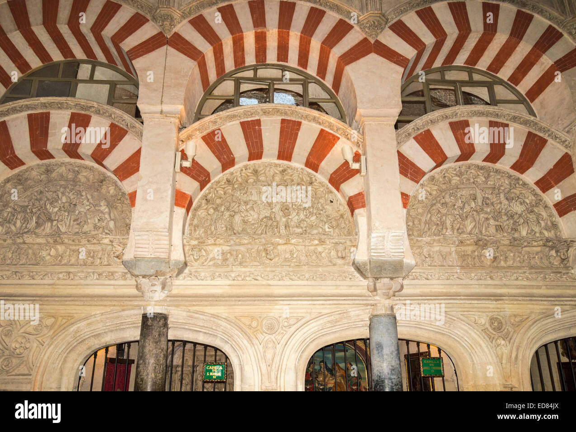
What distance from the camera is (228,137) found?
19.0 ft

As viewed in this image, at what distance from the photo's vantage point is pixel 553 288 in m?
5.78

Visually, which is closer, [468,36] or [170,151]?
[170,151]

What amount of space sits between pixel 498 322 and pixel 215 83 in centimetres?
493

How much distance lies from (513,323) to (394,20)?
4.19 metres

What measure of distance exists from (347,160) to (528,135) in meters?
2.43

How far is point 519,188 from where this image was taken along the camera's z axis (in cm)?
615

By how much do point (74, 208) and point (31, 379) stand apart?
208cm

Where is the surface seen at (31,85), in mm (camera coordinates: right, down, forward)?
(-3604, -1838, 6486)

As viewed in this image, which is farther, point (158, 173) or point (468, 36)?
point (468, 36)

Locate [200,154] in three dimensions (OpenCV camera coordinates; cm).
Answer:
(-110, -77, 577)

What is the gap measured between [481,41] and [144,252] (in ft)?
17.2

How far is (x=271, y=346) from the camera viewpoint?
5.53m

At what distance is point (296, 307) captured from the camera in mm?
5657

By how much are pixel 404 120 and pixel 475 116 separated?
1.06 metres

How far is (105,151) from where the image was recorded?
5673mm

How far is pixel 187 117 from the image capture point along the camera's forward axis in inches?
234

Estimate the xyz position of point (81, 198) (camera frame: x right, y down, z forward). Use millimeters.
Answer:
(-2665, -230, 5941)

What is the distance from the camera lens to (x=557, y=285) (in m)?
5.78

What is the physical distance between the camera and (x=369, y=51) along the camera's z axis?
19.5 feet
